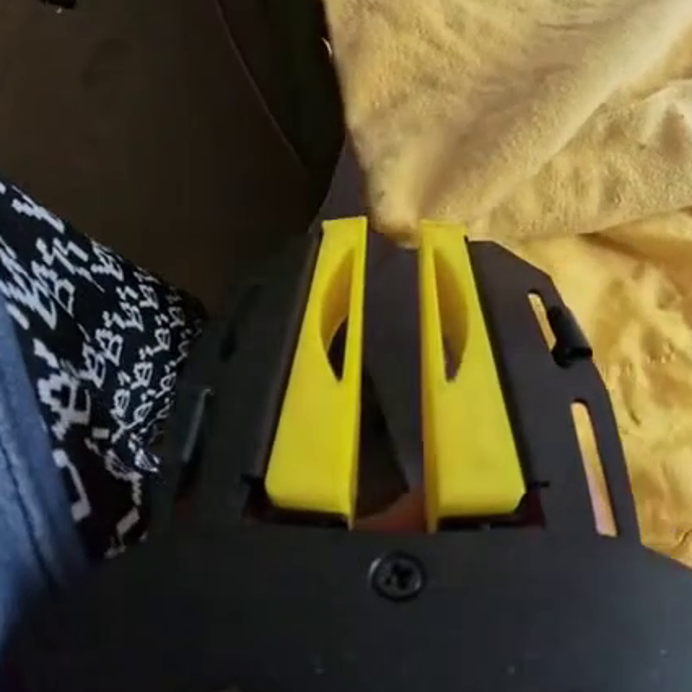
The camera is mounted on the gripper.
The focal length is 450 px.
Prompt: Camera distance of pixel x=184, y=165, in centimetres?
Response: 111.1 centimetres

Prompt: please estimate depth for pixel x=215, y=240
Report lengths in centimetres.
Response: 112.4 centimetres

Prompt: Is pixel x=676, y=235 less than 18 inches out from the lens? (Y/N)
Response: Y

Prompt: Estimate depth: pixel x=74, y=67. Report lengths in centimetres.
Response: 107.0 centimetres

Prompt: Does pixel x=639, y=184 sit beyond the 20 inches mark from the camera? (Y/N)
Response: N

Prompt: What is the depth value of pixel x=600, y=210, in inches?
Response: 10.0 inches

